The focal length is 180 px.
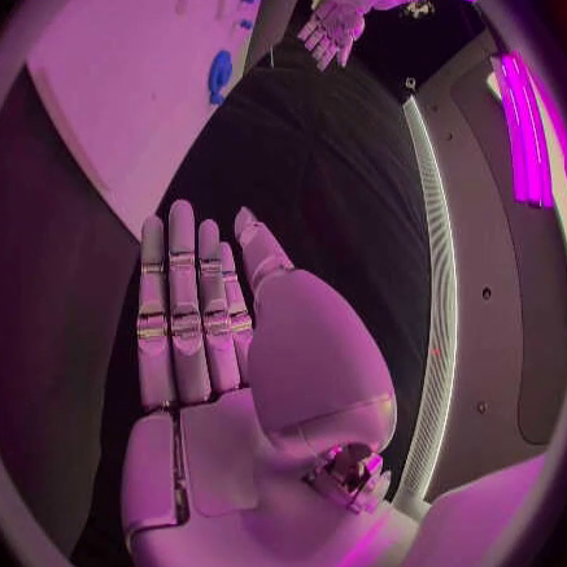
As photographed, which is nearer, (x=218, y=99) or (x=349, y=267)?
(x=218, y=99)

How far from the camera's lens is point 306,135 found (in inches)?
31.62

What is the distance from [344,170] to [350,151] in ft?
0.606

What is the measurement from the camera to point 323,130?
875 millimetres

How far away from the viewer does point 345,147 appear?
3.117ft

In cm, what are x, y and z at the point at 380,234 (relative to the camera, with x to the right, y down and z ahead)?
(62.0, -24.8, 100.3)

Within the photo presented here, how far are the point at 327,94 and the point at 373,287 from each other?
3.662 feet

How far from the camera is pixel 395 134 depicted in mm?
1372

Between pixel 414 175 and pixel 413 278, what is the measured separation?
3.283 ft

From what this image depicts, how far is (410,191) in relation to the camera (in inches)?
51.85

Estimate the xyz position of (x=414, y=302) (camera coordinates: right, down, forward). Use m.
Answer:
(1.005, 0.117, 1.129)

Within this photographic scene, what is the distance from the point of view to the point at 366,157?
104.1 centimetres

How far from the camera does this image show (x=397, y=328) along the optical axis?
1.006m

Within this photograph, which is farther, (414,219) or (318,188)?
(414,219)

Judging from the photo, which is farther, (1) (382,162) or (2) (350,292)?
(1) (382,162)

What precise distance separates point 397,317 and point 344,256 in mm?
556

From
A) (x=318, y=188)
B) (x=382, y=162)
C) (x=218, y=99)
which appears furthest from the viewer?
(x=382, y=162)

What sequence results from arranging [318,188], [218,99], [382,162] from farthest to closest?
[382,162], [318,188], [218,99]

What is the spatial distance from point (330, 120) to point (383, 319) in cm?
104.9

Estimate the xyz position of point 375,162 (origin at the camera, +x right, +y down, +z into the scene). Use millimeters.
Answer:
(695, -711, 1087)

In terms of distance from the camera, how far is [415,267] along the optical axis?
1184 millimetres

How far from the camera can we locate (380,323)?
92.8 cm

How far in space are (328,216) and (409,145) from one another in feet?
5.844
